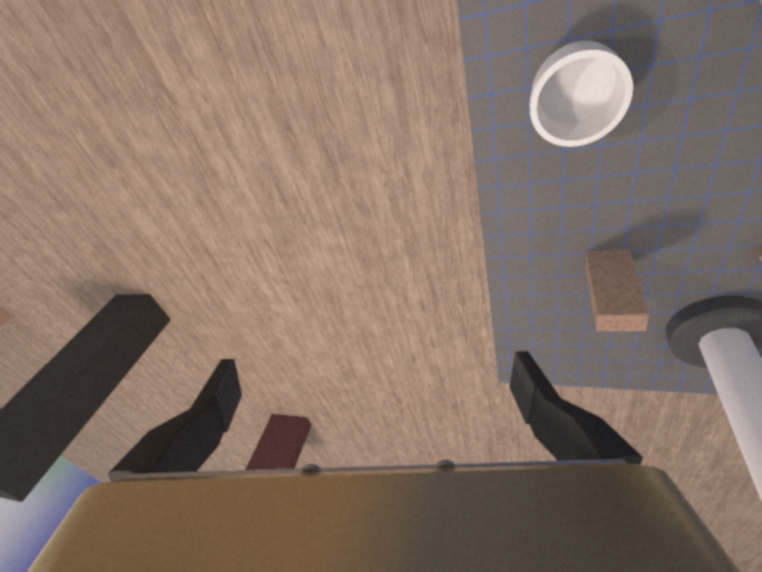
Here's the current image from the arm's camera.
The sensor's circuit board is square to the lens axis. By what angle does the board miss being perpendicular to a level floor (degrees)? 45°
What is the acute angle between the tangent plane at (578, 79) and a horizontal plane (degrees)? 0°
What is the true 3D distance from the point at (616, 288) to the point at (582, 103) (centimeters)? 15.4 cm
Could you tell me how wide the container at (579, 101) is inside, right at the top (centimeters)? 5.5 cm
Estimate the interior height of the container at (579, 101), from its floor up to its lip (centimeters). 2.9 cm
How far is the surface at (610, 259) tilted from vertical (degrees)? 0°
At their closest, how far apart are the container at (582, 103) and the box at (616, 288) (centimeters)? 12.4 cm
